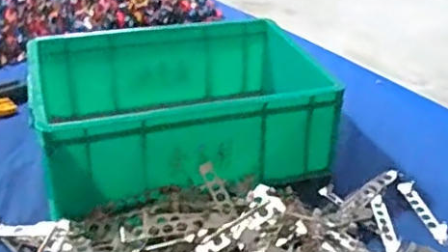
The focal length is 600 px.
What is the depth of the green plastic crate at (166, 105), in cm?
91.3
